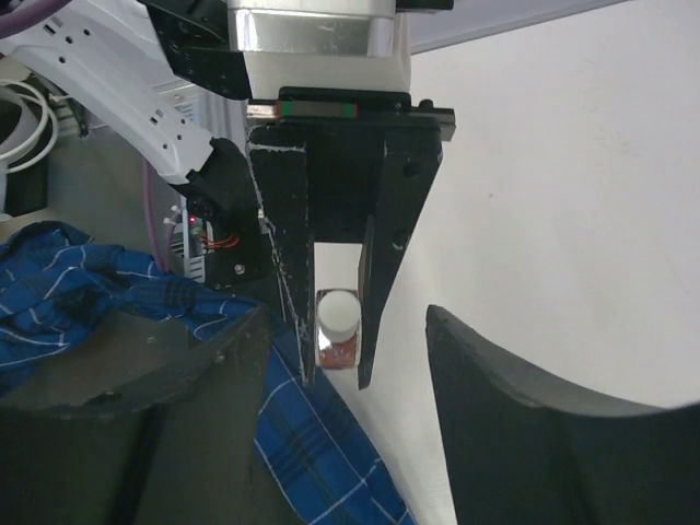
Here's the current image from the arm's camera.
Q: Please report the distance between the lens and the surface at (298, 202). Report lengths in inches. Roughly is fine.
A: approximately 7 inches
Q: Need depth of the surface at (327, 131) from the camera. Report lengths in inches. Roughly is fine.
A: approximately 6 inches
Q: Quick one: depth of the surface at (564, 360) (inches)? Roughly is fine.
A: approximately 19 inches
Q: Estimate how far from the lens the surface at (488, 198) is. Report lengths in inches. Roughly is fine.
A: approximately 23 inches
